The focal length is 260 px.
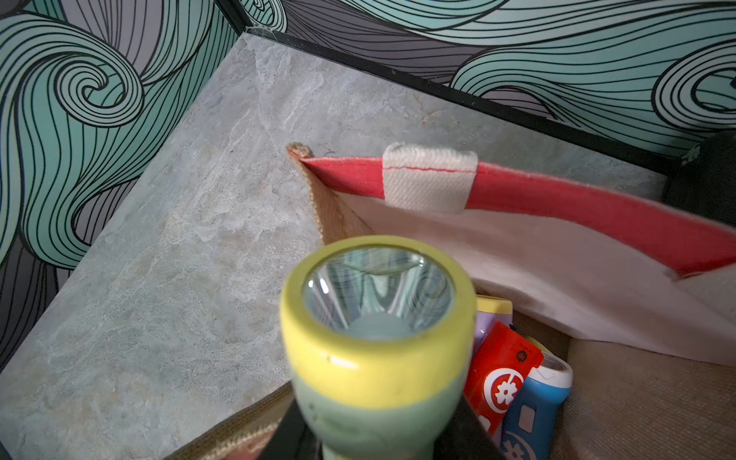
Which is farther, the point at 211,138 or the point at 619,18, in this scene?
the point at 211,138

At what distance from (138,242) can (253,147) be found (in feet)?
0.738

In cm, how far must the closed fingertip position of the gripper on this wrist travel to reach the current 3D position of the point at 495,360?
14.8

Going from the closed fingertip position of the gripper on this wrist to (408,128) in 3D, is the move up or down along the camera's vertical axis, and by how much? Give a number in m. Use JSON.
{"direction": "up", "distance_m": 0.186}

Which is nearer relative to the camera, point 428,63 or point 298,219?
point 298,219

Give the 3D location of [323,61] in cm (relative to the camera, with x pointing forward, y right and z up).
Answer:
(44.1, -8.6, 26.5)

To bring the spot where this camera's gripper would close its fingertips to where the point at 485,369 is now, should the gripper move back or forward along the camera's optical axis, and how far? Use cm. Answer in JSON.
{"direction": "forward", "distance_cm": 10.7}

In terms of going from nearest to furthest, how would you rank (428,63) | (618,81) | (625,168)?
(618,81), (625,168), (428,63)

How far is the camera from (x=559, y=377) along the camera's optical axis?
7.84 inches

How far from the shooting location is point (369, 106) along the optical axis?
40.2 cm

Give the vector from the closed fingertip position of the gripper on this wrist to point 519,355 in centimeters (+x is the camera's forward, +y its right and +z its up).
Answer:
(10.2, 11.1, -4.1)

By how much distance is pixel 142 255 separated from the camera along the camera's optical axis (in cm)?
39.5

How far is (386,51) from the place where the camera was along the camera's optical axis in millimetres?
413

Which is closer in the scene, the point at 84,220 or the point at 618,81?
the point at 618,81

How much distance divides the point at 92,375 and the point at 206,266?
20.2 centimetres

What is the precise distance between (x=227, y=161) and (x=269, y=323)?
25.0 centimetres

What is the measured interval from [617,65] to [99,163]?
74.1 cm

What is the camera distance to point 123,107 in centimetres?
42.8

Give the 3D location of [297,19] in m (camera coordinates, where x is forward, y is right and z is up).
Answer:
(0.453, -0.135, 0.341)

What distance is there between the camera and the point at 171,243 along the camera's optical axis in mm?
391

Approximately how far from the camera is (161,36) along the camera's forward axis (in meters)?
0.433

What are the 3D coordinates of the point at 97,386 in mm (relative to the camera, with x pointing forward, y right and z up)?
(350, -374, -201)

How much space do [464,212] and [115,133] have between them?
0.587m

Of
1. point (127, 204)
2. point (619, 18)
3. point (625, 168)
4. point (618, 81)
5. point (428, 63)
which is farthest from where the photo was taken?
point (127, 204)

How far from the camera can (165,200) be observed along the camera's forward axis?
416 millimetres

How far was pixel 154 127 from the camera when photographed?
1.556 ft

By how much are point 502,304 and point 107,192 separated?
0.634m
